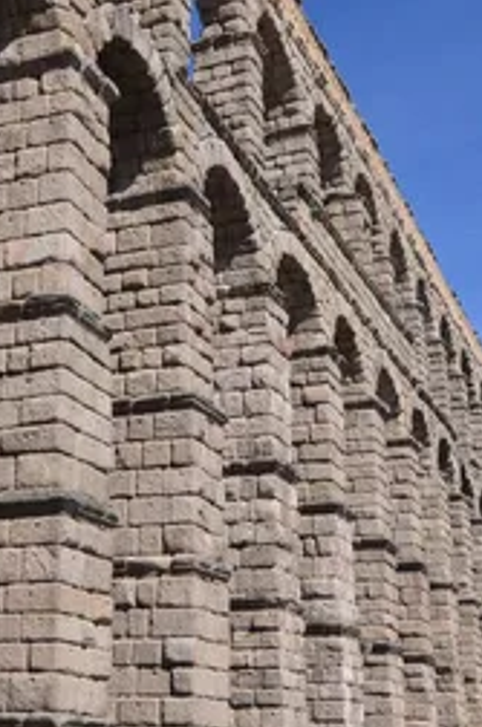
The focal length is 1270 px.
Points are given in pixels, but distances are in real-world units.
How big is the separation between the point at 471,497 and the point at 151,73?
82.6 ft

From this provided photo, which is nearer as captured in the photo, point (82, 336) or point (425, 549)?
point (82, 336)

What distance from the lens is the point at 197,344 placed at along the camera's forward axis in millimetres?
15037

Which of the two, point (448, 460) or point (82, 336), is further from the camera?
point (448, 460)

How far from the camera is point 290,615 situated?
17.5 m

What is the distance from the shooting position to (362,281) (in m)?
25.8

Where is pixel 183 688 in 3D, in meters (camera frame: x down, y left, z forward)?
(3.45, 0.62, 13.56)

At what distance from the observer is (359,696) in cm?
2070

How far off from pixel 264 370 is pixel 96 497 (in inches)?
257

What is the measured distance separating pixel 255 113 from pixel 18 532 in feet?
32.6

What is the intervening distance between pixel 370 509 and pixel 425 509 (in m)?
5.65

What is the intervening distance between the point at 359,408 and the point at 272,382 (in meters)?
6.45

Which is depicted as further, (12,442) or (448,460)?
(448,460)

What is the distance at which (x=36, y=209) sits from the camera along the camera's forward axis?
12.1m

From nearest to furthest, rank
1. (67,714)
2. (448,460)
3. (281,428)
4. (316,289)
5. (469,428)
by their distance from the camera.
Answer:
(67,714) → (281,428) → (316,289) → (448,460) → (469,428)

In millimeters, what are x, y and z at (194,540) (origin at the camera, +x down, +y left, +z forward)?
(1958, 516, 14094)

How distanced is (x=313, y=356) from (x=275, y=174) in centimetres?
339

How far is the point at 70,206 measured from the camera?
12.0m

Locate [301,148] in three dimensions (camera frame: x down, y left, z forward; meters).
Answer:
(-3.80, -1.05, 22.66)

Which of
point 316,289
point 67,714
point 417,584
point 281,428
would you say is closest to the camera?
point 67,714

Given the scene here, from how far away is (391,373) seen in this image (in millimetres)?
26907

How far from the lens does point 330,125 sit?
85.0ft

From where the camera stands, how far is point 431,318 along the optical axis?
35.1m
